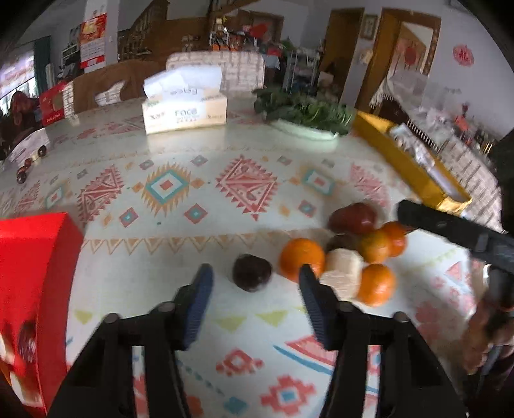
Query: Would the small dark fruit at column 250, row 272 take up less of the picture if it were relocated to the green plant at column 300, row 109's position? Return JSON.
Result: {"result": "yes"}
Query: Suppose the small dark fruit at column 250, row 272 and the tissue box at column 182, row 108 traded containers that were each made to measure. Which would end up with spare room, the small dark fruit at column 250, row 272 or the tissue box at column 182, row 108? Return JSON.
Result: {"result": "the small dark fruit"}
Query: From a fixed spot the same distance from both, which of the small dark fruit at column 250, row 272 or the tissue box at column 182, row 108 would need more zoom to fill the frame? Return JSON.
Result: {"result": "the small dark fruit"}
